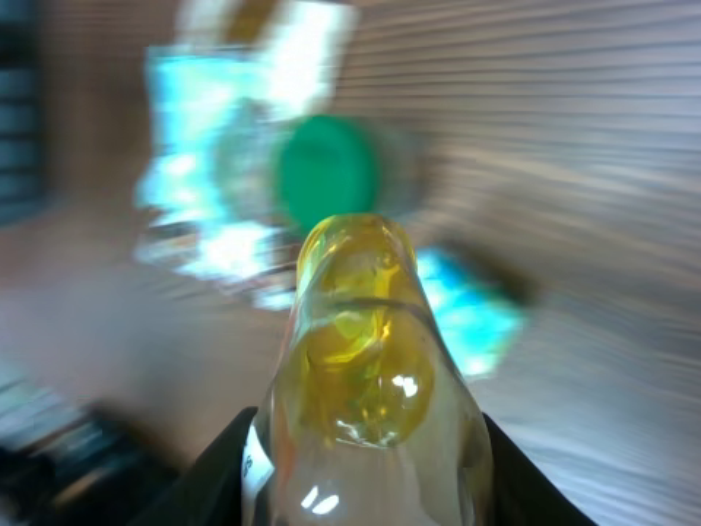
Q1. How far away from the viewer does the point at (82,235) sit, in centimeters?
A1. Roughly 57.5 centimeters from the viewpoint.

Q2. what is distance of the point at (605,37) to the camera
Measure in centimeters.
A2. Maybe 23.7 centimeters.

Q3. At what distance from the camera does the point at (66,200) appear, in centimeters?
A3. Depth: 58.3 centimeters.

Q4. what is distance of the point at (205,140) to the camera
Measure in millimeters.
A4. About 349 millimeters from the camera.

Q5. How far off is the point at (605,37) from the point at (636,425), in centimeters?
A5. It's about 21.3 centimeters.

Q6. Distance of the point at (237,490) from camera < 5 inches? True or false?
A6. true

